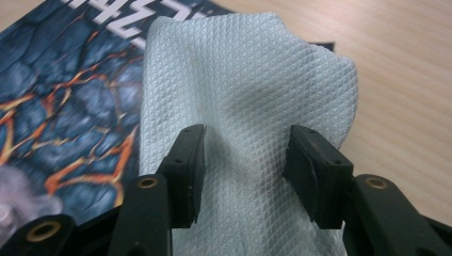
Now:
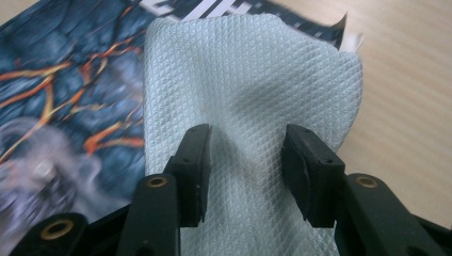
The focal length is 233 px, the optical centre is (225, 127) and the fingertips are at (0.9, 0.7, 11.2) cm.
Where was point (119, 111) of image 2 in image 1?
[83, 145]
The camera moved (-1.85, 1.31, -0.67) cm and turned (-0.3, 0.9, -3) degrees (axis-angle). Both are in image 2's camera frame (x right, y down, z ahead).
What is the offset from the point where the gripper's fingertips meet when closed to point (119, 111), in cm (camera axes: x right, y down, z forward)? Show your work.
Match in image 1: (83, 145)
Lens distortion: small
With the camera's turn undone = (83, 145) rotated by (0.3, -0.9, 3) degrees = (77, 136)
Shift in x = 77 − 119 = -42 px
Pixels from centre = 77 − 225 = -148 px
Depth = (focal length × move right − pixels from centre × move ahead) / shift = (233 × (-1.85) − (-148) × (-0.67)) / (-42) = (-431.05 − 99.16) / (-42) = -530.21 / (-42) = 12.6 cm
Right of the camera = (x − centre x) × depth / focal length = (119 − 225) × 12.6 / 233 = -5.7 cm
Down from the camera = (y − centre y) × depth / focal length = (111 − 127) × 12.6 / 233 = -0.9 cm
Offset = (right, down, depth) − fingertips = (-5.7, -0.9, 12.6) − (0.9, 0.7, 11.2) = (-6.6, -1.6, 1.4) cm
Between the fingers? no
